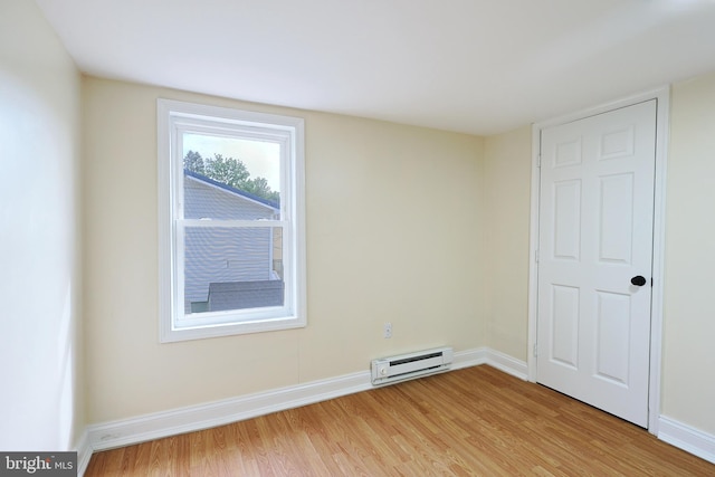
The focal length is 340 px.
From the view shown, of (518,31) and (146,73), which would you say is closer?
(518,31)

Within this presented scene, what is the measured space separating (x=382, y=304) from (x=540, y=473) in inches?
59.0

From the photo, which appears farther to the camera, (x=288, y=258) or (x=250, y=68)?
(x=288, y=258)

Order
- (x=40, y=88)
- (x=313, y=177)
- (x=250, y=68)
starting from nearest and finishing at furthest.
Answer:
(x=40, y=88) → (x=250, y=68) → (x=313, y=177)

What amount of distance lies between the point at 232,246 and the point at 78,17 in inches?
57.4

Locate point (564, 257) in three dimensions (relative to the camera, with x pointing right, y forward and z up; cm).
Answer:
(167, 276, -15)

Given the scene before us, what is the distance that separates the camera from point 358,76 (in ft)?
6.71

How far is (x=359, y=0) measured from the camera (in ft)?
4.50

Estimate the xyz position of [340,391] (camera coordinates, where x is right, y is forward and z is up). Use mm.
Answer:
(-138, 2723, -1216)

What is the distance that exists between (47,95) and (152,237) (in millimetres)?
929

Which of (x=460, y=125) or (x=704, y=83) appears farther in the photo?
(x=460, y=125)

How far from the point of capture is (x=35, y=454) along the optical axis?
1346 millimetres

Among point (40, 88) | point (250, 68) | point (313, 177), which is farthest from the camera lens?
point (313, 177)

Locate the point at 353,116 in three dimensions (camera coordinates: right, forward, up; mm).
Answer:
(-32, 2766, 983)

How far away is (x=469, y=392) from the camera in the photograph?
2.79 meters

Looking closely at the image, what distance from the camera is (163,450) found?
2049 mm

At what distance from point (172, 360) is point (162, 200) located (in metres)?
1.04

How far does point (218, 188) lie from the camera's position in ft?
7.98

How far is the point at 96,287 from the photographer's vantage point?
2.06m

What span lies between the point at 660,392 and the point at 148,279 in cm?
334

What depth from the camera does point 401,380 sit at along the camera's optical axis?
2953 mm

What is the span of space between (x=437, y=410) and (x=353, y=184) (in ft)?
5.99

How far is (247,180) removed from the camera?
2.52 metres
